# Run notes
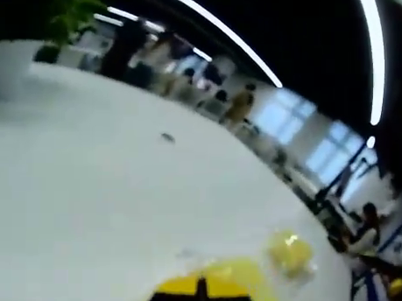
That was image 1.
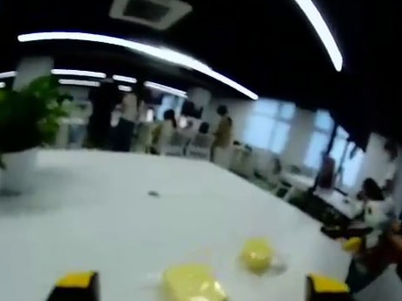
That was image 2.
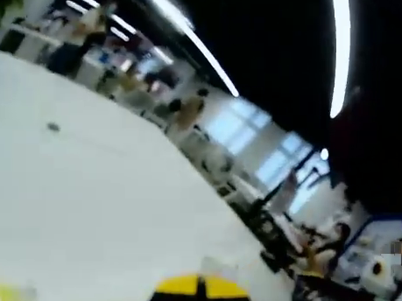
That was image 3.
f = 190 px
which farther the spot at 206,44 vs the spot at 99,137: spot at 206,44
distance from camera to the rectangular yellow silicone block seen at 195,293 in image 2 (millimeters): 192
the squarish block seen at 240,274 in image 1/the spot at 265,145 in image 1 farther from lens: spot at 265,145 in image 1
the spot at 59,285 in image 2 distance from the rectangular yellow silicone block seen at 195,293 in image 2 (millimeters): 199
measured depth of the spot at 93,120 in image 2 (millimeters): 2254
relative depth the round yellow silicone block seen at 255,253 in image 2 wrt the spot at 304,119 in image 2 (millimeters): -3835
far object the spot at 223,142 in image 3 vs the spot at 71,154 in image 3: spot at 223,142 in image 3
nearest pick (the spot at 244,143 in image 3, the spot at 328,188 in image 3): spot at 328,188 in image 3
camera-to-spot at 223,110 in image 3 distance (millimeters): 5220
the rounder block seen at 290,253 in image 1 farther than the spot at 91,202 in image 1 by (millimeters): 63
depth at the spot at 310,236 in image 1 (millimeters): 452
